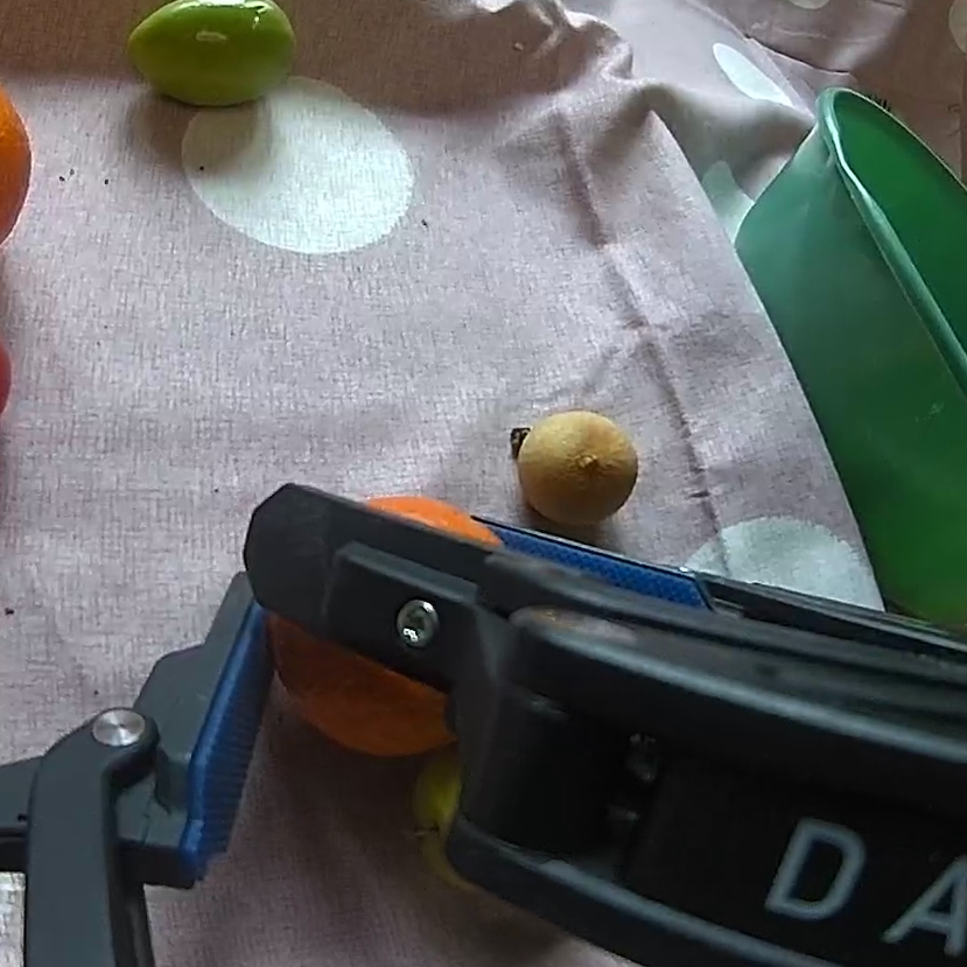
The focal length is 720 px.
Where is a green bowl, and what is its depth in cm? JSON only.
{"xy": [889, 285], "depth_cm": 14.5}
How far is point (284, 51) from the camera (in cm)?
18.1
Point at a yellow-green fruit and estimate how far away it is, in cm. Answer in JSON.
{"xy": [436, 791], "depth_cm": 10.9}
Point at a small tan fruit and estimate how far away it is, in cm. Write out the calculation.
Position in the image: (579, 464)
Edge pixels: (521, 483), (636, 454)
Apparent size = √((636 − 521)² + (483 − 454)²) = 119 px
Physical size ≈ 2.6 cm
Depth = focal length × physical size / apparent size = 720 × 2.6 / 119 = 15.7 cm
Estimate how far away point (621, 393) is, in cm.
18.3
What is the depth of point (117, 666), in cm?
11.4
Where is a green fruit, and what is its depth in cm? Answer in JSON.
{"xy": [203, 48], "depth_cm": 16.9}
